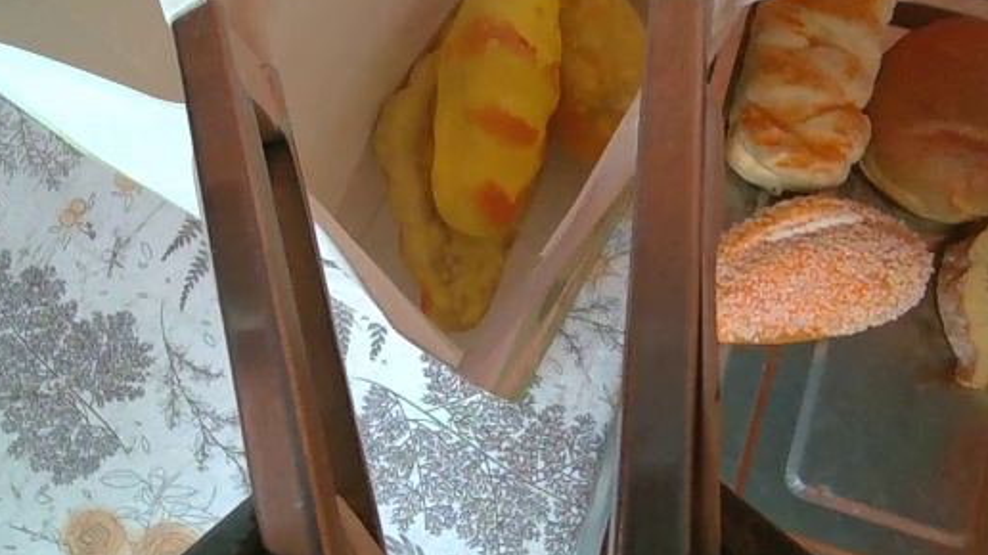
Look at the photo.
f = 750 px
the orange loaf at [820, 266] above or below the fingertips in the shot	Above
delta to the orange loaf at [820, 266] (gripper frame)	14.4 cm right, 7.3 cm down and 20.8 cm forward
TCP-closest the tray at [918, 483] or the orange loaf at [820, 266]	The orange loaf
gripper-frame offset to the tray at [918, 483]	20.5 cm right, 17.7 cm down and 19.0 cm forward
